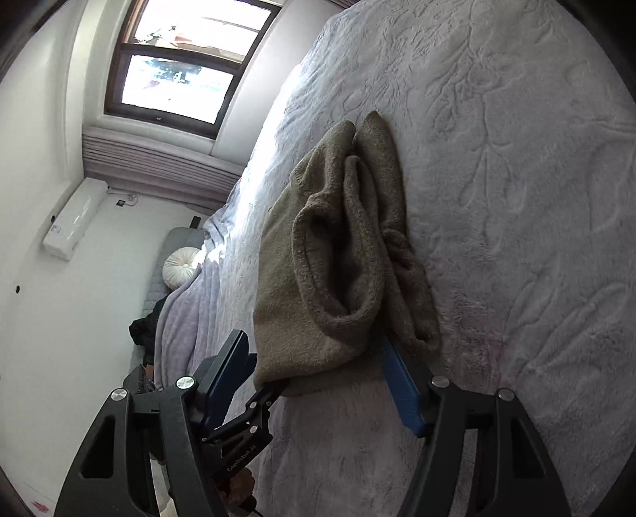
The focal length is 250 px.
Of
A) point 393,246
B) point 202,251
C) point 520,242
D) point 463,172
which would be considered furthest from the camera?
point 202,251

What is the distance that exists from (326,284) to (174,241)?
2134mm

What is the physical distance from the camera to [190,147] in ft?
5.980

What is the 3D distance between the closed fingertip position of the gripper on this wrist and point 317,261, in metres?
0.044

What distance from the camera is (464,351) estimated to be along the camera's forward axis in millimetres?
89

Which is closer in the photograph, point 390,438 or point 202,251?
point 390,438

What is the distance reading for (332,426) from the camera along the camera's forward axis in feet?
0.491

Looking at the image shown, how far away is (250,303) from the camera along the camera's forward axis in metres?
0.543

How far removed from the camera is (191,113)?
168.2 cm

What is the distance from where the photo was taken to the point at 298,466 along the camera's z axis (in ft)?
0.545

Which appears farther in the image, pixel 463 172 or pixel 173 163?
pixel 173 163

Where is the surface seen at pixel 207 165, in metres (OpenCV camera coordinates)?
(-0.907, -0.935, 1.868)

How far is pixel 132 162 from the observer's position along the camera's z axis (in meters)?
1.659

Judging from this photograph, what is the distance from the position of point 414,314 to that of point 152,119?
8.420 ft

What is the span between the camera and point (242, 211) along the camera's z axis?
1.045 m

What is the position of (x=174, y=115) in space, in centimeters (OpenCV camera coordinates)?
(-123.9, -141.5, 162.4)

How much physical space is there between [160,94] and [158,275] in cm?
163.4

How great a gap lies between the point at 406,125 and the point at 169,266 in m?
1.793

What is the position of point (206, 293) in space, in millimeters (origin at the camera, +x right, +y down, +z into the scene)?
(-576, 117, 1261)

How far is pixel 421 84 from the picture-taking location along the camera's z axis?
129 millimetres

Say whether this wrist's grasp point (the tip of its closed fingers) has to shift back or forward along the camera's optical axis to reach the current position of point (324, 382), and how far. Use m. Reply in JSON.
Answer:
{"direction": "forward", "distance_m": 0.044}

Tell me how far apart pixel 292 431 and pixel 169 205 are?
261.1 centimetres

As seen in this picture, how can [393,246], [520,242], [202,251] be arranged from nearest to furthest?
[520,242] < [393,246] < [202,251]

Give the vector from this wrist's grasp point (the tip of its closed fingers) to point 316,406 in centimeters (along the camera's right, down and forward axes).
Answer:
(0.3, 7.1, 4.7)

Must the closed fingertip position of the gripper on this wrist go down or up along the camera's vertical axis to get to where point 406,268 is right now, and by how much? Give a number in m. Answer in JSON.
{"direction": "up", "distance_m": 0.038}

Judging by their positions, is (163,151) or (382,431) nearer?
(382,431)

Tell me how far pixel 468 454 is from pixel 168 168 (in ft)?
7.995
